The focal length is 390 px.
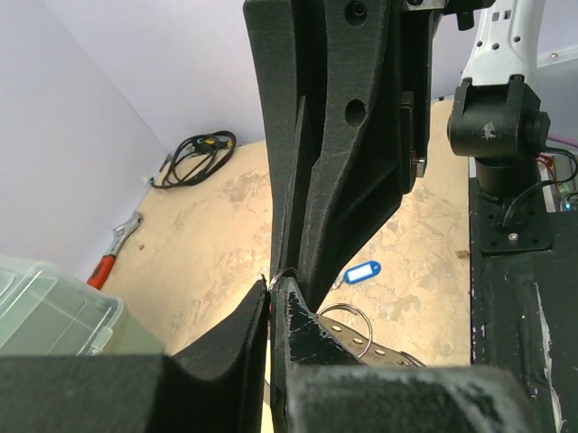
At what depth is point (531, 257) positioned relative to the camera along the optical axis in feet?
1.303

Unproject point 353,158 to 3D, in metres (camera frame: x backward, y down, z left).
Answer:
(-0.143, -0.021, -0.024)

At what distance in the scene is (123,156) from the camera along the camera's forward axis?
3.026 feet

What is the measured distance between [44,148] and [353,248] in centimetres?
79.7

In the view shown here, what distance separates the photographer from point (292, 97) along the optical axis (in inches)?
5.82

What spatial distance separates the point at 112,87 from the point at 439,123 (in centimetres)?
73.4

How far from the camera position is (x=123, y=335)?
48.0 centimetres

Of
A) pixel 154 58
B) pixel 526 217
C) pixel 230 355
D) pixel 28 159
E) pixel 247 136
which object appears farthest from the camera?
pixel 247 136

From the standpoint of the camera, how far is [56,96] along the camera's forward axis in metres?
0.801

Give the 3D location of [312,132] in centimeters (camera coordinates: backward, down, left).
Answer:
(-15.1, -3.3, -0.9)

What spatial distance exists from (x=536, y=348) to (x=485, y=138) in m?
0.202

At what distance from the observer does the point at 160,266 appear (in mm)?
698

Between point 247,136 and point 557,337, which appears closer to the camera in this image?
point 557,337

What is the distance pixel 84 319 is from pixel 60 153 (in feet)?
1.584

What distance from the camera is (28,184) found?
0.737 meters

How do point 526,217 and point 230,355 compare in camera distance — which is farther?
point 526,217

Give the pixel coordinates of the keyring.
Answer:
(349, 336)

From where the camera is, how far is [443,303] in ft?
1.362
